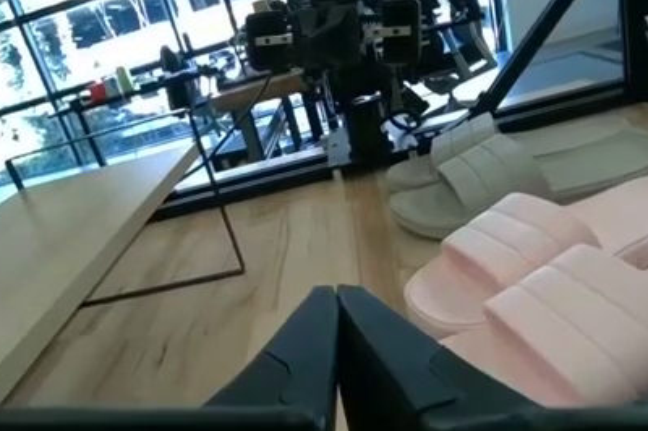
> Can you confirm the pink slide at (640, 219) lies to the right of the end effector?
yes
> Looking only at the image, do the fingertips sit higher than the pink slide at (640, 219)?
No.
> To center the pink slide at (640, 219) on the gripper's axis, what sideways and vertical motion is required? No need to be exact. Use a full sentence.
Aligning the claw with the pink slide at (640, 219) in the tool frame takes 25 centimetres right and 8 centimetres down.
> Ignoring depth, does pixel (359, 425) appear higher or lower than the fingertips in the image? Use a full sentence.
Pixel (359, 425) is lower in the image.
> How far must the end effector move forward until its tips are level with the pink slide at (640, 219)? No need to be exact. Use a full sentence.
Measured along the approach axis, the fingertips are short of the pink slide at (640, 219) by 27 centimetres.
